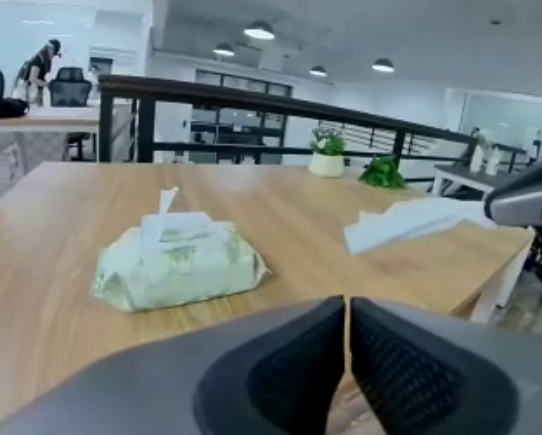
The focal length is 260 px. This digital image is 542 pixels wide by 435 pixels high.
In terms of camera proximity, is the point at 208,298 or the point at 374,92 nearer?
the point at 208,298

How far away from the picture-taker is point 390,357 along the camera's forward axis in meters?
0.080

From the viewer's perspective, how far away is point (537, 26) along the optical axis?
2.175m

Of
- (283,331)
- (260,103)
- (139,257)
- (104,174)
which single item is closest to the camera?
(283,331)

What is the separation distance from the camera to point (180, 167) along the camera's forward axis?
0.805m

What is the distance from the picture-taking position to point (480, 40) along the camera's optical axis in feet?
10.322

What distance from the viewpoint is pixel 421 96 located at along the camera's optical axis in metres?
5.117

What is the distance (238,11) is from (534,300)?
20.936 ft

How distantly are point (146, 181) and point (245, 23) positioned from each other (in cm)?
598.2

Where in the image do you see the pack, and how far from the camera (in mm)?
(180,262), 280 mm

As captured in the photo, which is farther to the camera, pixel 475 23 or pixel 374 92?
pixel 374 92

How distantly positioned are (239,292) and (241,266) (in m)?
0.040

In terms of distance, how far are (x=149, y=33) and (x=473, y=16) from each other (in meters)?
5.936

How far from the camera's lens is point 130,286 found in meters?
0.260

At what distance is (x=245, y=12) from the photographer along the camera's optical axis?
449.7 cm

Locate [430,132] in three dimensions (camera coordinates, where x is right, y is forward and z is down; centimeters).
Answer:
(109.4, 152.0, -57.7)

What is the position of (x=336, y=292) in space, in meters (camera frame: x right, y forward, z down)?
(0.083, 0.337, 0.100)

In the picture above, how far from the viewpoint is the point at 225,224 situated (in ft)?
1.189
